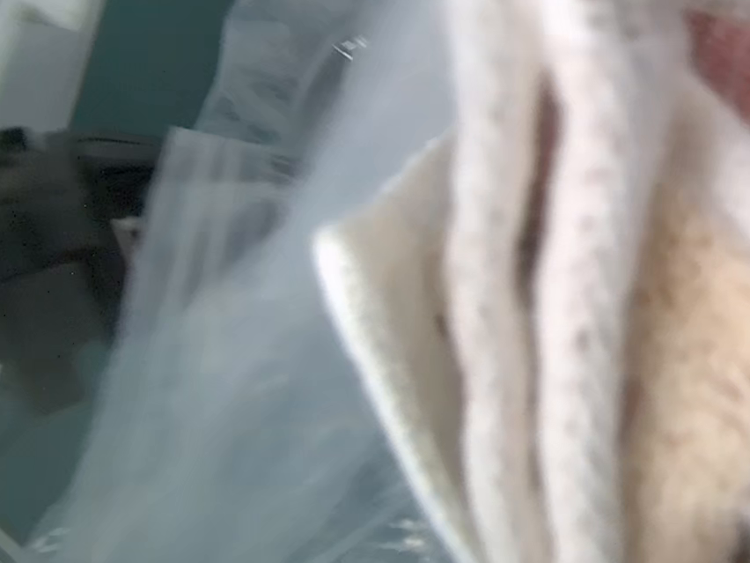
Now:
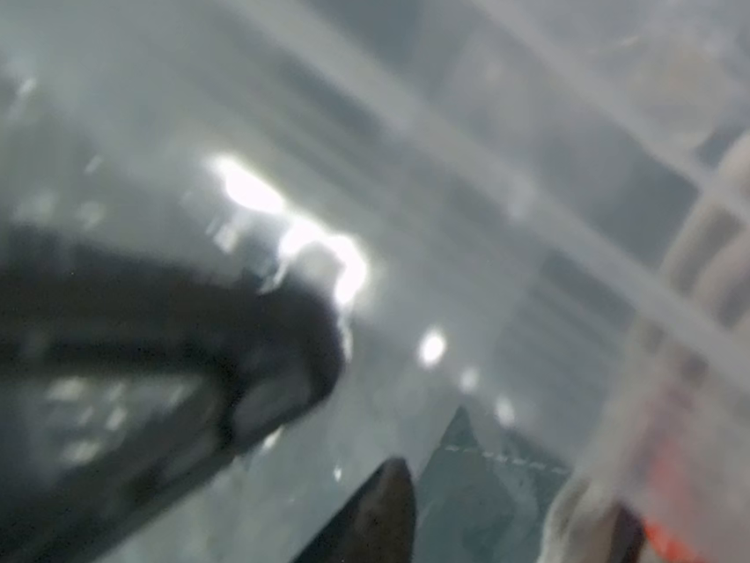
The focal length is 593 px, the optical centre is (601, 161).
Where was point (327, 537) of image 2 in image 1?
on the gripper
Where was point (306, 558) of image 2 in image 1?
on the gripper
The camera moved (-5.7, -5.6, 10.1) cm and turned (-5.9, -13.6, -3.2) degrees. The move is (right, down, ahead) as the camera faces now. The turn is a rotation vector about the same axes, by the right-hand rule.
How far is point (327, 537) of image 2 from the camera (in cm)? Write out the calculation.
Same point in image 1: it moves with the camera, so can't triangulate
Depth ≈ 7.6 cm
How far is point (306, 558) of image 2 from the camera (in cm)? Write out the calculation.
Same point in image 1: it moves with the camera, so can't triangulate
Depth ≈ 7.3 cm
